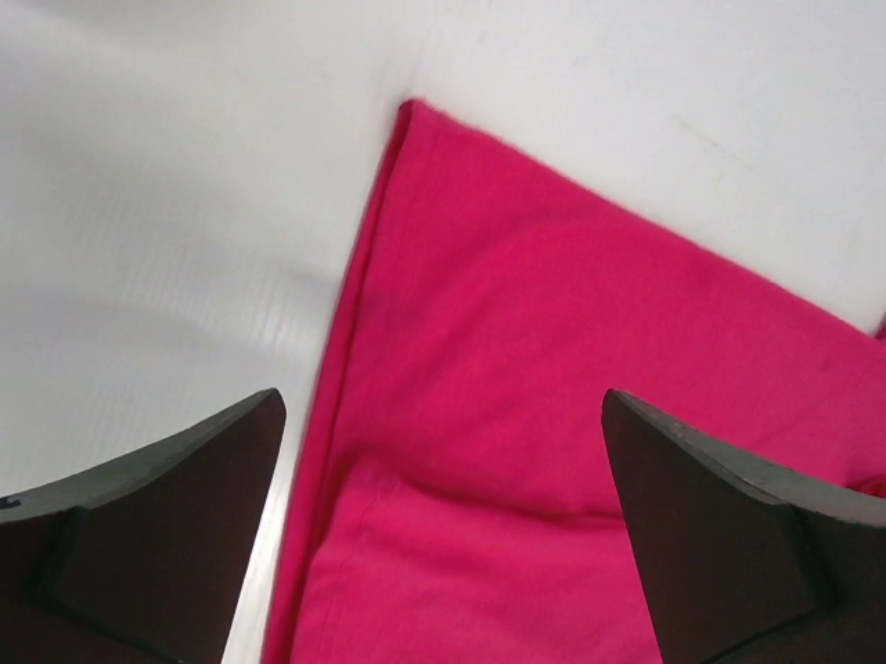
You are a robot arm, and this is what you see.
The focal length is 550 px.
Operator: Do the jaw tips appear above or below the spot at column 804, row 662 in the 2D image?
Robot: above
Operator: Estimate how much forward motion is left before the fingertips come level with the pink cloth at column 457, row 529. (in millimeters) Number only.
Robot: 7
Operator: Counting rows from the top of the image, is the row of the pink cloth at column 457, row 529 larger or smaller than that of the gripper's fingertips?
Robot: larger
